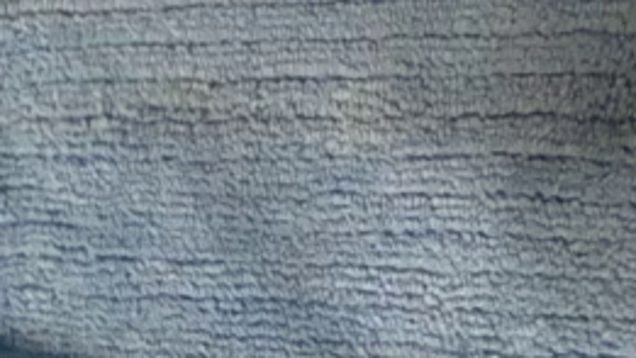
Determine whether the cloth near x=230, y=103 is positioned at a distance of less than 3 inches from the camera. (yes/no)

no

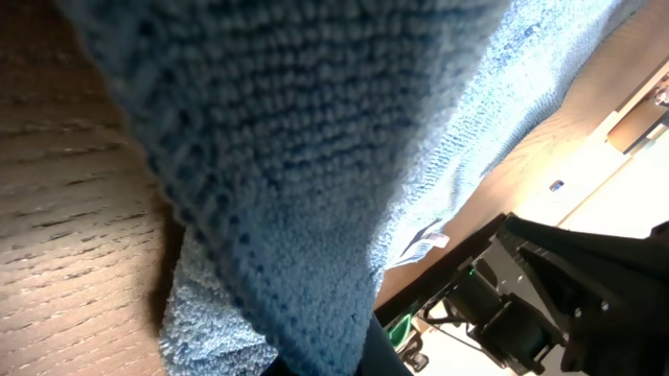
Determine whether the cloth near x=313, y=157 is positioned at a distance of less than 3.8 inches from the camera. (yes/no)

yes

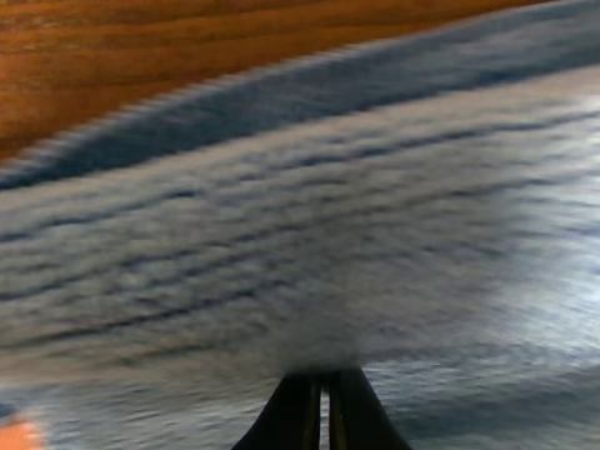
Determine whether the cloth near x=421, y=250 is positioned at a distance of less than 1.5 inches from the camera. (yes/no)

no

